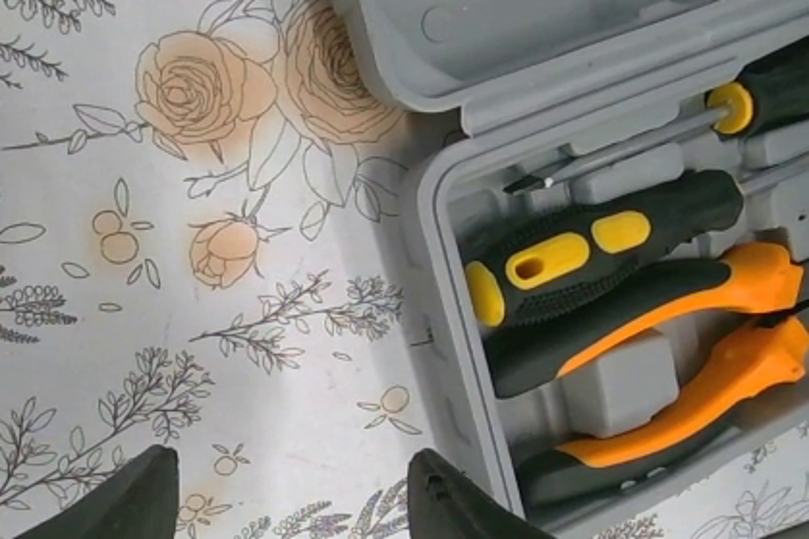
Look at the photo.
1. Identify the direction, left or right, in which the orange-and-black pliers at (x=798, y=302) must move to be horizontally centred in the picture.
left
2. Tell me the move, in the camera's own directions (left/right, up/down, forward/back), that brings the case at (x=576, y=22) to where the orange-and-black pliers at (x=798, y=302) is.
right: 8.0 cm; down: 7.2 cm; forward: 3.0 cm
